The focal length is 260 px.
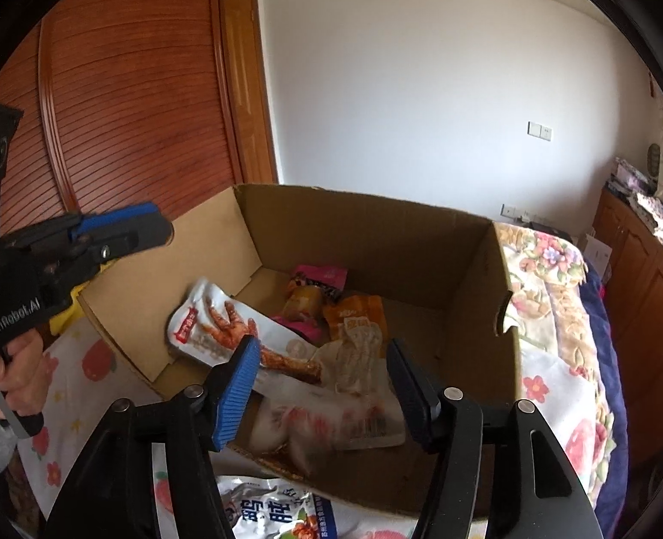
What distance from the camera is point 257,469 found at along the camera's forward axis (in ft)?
0.513

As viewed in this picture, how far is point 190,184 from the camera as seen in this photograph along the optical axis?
827mm

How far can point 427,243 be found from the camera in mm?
246

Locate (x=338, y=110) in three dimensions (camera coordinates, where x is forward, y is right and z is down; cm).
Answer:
(159.1, 5.9, -109.5)

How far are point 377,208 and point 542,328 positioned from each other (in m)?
0.631

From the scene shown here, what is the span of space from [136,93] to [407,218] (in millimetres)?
868

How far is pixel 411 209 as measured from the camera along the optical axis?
0.772ft

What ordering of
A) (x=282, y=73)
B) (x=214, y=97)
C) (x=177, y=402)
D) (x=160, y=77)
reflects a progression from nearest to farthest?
(x=177, y=402)
(x=160, y=77)
(x=214, y=97)
(x=282, y=73)

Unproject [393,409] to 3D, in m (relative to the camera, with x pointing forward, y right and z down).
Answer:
(0.182, 0.049, 0.109)

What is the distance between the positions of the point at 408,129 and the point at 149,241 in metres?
1.744

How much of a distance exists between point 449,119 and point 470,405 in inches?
68.44

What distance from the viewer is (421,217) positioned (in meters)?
0.235

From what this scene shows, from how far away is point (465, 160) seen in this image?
1441 mm

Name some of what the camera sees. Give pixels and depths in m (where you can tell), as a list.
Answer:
- open cardboard box (373,237): 0.268 m
- white chicken-feet packet (218,327): 0.224 m
- floral bedspread (557,331)
- orange packet (356,318): 0.263 m
- white-and-blue snack packet (269,511)
- pink packet (318,279): 0.299 m

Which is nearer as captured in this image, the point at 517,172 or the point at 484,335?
the point at 484,335

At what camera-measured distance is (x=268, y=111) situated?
5.683 feet

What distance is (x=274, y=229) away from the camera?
1.048 feet

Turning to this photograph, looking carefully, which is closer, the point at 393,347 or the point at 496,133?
the point at 393,347
